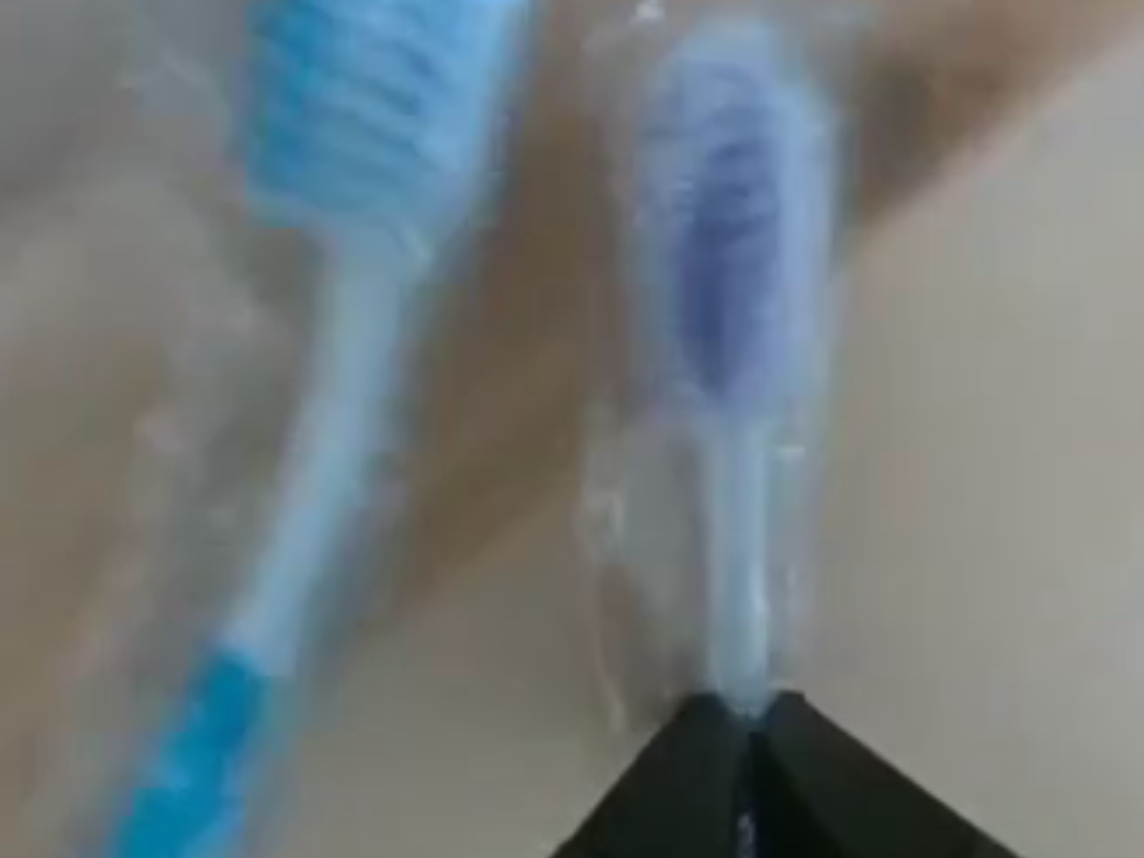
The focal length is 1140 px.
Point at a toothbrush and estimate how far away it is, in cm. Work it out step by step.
Location: (732, 134)
Edges: (653, 363), (821, 371)
Size in the image = √((821 − 653)² + (371 − 363)²) = 168 px
Physical size ≈ 1.5 cm
Depth = focal length × physical size ÷ size in the image = 1140 × 1.5 ÷ 168 = 10.2 cm
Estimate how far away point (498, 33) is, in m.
0.086
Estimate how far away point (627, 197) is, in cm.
9.3
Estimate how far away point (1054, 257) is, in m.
0.104
